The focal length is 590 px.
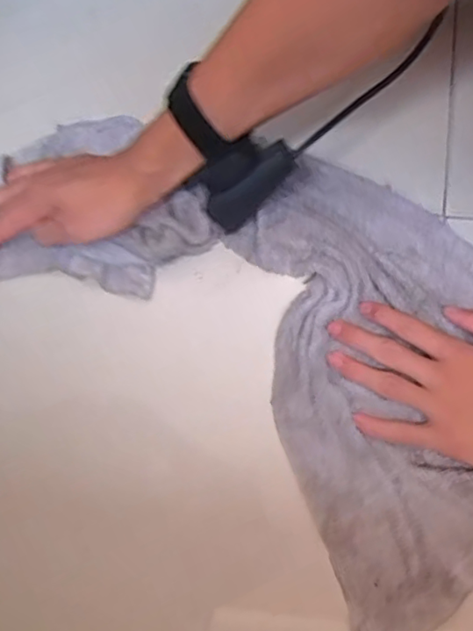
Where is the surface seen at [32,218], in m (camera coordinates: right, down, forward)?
(-0.146, -0.068, 0.461)

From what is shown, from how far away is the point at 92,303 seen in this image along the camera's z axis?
0.496 m

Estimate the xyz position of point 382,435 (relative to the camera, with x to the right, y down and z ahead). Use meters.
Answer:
(0.101, 0.083, 0.390)

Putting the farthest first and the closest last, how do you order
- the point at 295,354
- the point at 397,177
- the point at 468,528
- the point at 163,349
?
the point at 163,349 > the point at 397,177 > the point at 295,354 > the point at 468,528

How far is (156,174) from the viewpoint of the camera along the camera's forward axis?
42.8cm

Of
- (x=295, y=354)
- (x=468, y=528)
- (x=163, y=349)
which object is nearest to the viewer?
(x=468, y=528)

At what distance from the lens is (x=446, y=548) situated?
1.180 ft

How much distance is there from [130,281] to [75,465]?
161 mm

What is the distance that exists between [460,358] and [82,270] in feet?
0.936

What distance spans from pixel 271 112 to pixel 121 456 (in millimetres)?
297

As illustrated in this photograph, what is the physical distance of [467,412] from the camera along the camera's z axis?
0.364 meters

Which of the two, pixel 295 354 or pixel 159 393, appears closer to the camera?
pixel 295 354

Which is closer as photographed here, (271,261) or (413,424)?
(413,424)

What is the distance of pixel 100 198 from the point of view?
437mm

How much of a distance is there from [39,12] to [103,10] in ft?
0.185

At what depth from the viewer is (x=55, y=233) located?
1.513ft

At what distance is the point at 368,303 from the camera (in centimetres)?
42.5

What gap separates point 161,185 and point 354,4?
0.585 feet

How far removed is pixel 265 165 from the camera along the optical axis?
40.7 centimetres

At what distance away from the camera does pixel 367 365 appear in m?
0.404

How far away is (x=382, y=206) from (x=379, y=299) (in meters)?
0.078

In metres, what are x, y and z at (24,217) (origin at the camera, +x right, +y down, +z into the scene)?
(-0.152, -0.069, 0.462)

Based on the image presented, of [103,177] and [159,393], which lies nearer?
[103,177]
